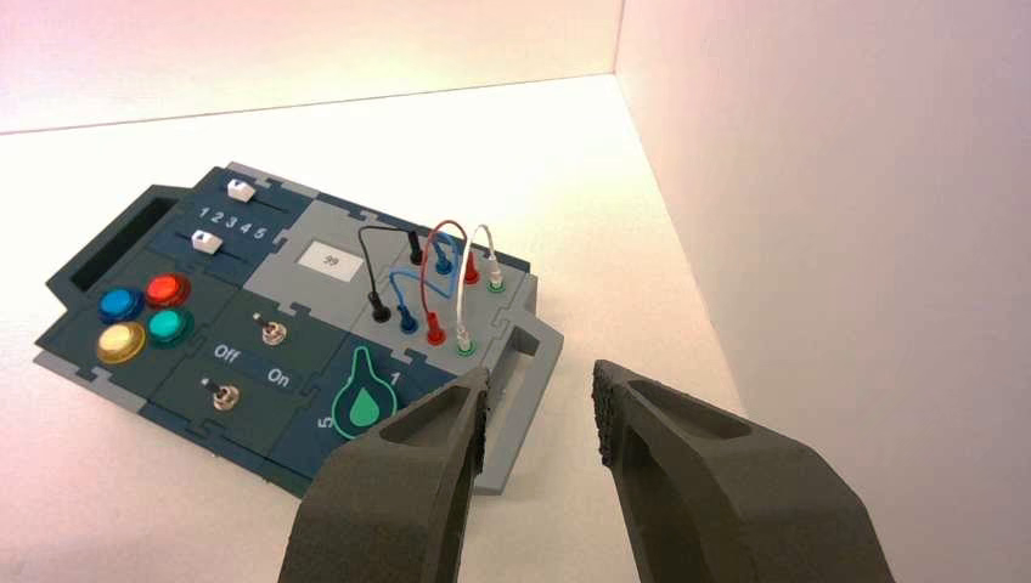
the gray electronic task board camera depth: 14.8 in
